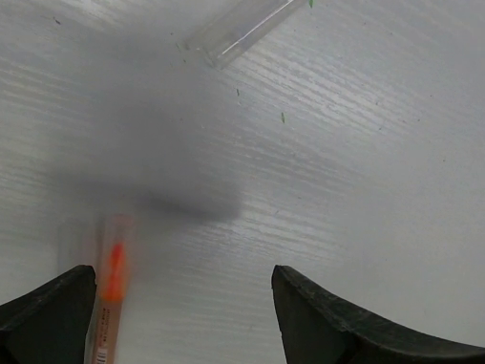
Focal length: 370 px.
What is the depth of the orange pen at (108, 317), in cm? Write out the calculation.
Physical span ~ 1.1 cm
Edge pixels: (96, 316), (120, 319)
Span in the image = sqrt((120 - 96)**2 + (319 - 316)**2) = 24 px
Depth = focal length * physical span / span in the image = 370 * 1.1 / 24 = 17.0 cm
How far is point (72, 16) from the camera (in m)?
0.127
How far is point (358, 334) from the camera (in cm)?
7.7
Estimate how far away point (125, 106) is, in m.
0.142
